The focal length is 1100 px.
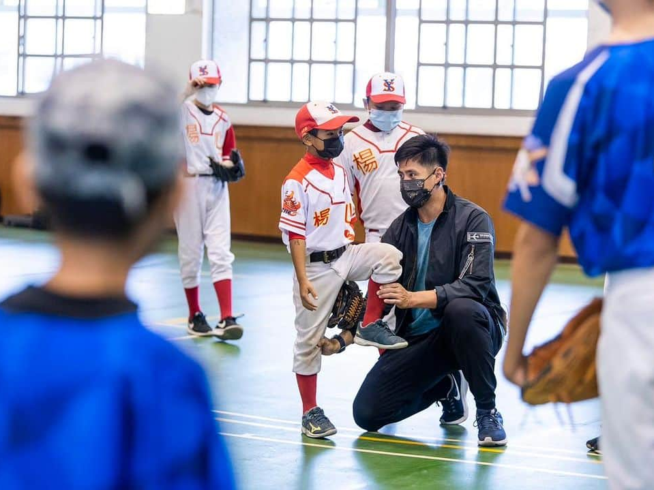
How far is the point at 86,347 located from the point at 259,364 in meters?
6.08

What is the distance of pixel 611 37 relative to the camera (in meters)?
2.17

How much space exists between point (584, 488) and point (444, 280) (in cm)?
128

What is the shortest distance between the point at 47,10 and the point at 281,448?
14506 mm

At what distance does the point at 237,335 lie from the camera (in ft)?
26.9

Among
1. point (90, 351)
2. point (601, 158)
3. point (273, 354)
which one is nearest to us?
point (90, 351)

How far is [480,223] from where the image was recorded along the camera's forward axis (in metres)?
5.46

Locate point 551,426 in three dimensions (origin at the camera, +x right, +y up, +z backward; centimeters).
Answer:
(120, -97, -590)

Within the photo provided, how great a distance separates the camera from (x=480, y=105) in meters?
15.7

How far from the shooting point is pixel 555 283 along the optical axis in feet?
40.7

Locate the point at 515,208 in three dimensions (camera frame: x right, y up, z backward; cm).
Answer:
(38, 7, -222)

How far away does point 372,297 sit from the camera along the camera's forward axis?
563 centimetres

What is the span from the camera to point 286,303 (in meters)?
10.1

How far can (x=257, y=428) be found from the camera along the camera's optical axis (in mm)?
5585

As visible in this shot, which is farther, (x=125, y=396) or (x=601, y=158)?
(x=601, y=158)

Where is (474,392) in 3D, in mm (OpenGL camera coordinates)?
(719, -722, -5378)

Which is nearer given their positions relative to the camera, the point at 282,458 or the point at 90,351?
the point at 90,351

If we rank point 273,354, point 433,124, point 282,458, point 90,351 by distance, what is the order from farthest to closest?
point 433,124 → point 273,354 → point 282,458 → point 90,351

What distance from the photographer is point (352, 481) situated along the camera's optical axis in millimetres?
4717

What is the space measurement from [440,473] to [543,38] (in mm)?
11542

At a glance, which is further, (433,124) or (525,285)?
(433,124)

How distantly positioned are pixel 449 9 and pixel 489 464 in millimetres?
11640

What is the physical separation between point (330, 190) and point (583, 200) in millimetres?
3590
